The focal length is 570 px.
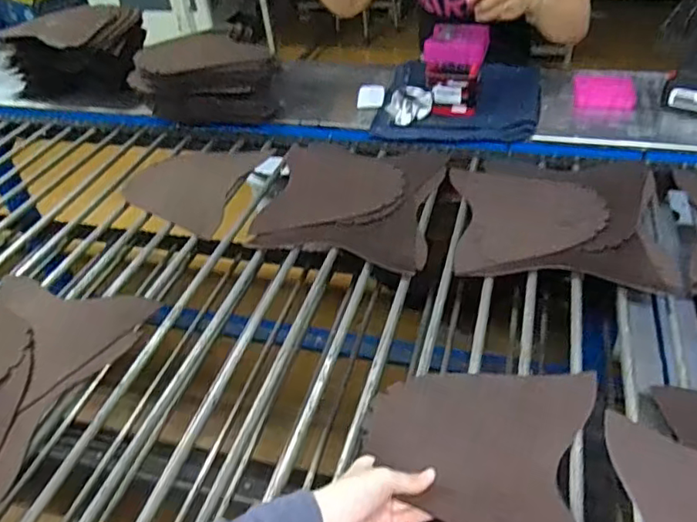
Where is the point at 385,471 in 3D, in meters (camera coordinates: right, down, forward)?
(0.034, 0.193, 0.530)

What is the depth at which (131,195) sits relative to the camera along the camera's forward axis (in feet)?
3.262

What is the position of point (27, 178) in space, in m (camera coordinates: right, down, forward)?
(-0.591, -0.154, 1.076)

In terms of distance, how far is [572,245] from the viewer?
78.3 centimetres

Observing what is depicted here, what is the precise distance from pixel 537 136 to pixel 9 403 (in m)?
0.875

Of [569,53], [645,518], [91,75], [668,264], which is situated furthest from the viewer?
[569,53]

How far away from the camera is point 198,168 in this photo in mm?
1033

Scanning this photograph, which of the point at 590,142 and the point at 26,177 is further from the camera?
the point at 26,177

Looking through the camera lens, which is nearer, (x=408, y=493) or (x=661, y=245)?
(x=408, y=493)

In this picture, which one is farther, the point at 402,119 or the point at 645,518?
the point at 402,119

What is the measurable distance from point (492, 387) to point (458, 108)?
0.586 metres

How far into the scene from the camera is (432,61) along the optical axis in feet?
3.374

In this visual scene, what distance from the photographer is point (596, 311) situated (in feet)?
2.393

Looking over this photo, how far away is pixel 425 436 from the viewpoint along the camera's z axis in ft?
1.923

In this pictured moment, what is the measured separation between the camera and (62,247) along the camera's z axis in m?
0.903

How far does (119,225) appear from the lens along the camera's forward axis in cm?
93.5

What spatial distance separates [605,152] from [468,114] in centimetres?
25.0

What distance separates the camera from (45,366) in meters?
0.716

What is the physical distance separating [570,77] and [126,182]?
0.881m

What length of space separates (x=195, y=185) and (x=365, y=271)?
1.215 ft

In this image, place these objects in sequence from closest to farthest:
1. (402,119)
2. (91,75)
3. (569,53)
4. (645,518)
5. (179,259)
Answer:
(645,518) → (179,259) → (402,119) → (91,75) → (569,53)

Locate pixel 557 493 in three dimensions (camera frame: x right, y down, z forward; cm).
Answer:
(19.5, 21.8, 53.4)

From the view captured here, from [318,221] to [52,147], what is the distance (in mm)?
625
